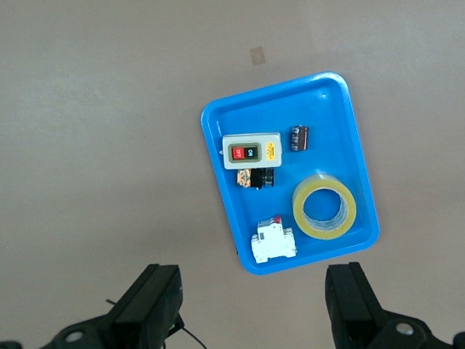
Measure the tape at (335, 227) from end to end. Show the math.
True span ≈ 11.5 cm
Opposite edges: (324, 174), (324, 239)
Span in the image = 239 - 174 = 65 px
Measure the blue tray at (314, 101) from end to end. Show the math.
True span ≈ 32.9 cm
Opposite edges: (269, 86), (314, 261)
Span in the image = sqrt((314 - 269)^2 + (261 - 86)^2) = 181 px
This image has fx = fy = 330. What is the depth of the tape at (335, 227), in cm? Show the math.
Depth = focal length * true span / span in the image = 330 * 11.5 / 65 = 58.4 cm
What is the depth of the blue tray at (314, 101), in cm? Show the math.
Depth = focal length * true span / span in the image = 330 * 32.9 / 181 = 60.0 cm
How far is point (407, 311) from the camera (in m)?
0.662
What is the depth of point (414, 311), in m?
0.662
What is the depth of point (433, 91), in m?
0.597
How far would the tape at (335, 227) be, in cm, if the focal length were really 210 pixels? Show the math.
Depth = focal length * true span / span in the image = 210 * 11.5 / 65 = 37.2 cm
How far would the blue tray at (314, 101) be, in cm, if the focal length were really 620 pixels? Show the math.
Depth = focal length * true span / span in the image = 620 * 32.9 / 181 = 112.7 cm
